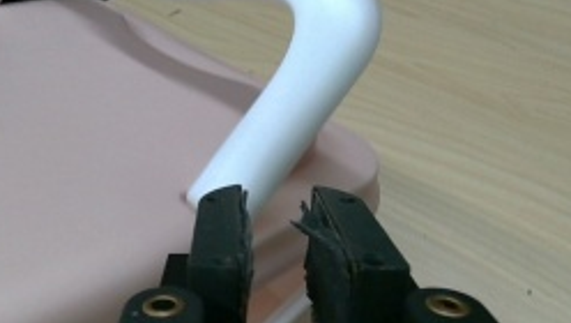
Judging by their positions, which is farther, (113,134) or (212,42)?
(212,42)

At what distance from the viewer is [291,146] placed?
0.129 metres

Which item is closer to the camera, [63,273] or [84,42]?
[63,273]

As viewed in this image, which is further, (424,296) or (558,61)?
(558,61)

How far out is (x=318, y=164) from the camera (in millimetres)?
182

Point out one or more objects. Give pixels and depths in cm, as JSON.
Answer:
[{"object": "handle", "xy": [265, 139], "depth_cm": 12.7}]

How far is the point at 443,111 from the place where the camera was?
1.291 ft

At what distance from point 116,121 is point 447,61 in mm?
321

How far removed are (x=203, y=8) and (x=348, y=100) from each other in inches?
8.84

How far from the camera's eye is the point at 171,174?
15.9 centimetres

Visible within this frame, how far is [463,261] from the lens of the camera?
1.015 feet

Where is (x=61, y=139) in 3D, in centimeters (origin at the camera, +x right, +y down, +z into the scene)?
(-7.9, -0.8, 16.9)

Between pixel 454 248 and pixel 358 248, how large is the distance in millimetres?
254

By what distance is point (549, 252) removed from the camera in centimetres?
30.6

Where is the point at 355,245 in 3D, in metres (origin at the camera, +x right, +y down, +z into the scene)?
(0.011, 0.014, 0.083)

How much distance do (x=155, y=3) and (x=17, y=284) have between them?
0.511 metres

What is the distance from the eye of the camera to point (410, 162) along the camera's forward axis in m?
0.366

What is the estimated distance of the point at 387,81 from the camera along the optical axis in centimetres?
42.5
